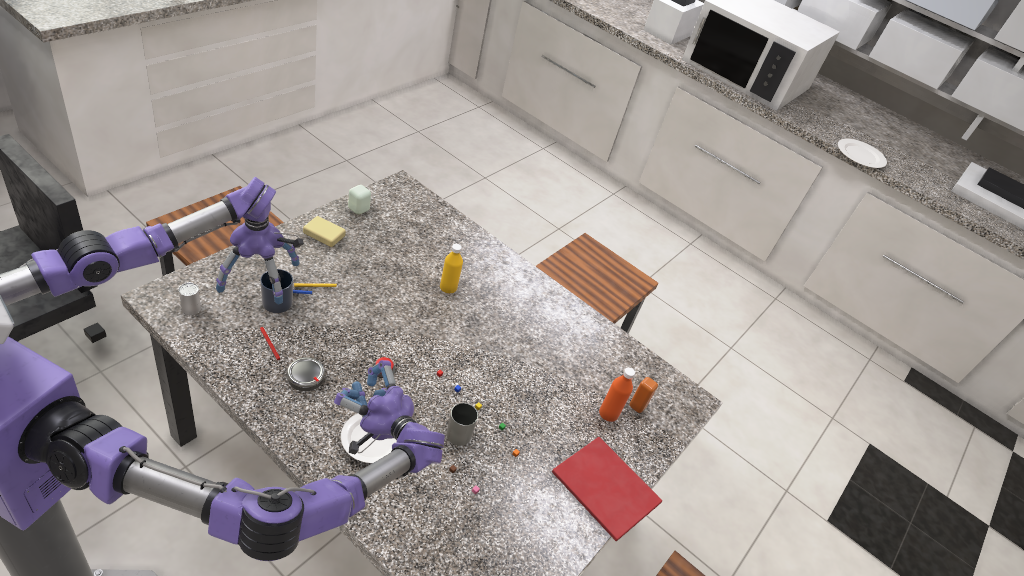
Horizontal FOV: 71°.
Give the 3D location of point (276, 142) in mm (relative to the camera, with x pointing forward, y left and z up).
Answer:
(4296, 1412, 872)

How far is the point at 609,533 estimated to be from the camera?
2015mm

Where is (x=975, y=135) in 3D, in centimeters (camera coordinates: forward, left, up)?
(434.4, -281.0, 92.4)

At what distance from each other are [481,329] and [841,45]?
3030 millimetres

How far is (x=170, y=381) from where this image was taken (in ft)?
8.228

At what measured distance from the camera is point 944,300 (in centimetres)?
373.4

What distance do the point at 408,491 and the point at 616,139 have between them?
320.5 centimetres

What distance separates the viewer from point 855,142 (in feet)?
12.369

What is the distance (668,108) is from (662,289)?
110.3cm

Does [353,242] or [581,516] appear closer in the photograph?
[581,516]

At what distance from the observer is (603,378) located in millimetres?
2436

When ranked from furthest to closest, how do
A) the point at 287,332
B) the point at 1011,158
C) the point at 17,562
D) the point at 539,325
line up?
the point at 1011,158 > the point at 539,325 > the point at 287,332 > the point at 17,562

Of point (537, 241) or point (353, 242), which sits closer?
point (353, 242)

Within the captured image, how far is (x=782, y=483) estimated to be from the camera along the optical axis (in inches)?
128.38

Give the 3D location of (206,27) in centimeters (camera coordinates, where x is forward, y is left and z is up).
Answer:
(359.8, 153.4, 130.8)

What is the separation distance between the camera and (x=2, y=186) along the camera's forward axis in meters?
3.570

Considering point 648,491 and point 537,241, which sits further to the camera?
point 537,241

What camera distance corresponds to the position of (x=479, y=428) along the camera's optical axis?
2185 mm

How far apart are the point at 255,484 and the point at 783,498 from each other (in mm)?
2249

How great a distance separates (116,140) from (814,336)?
3.850 m

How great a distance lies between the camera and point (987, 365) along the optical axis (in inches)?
147.93

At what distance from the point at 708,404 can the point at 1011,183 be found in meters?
2.390

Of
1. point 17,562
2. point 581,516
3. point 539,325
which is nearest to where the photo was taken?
point 17,562
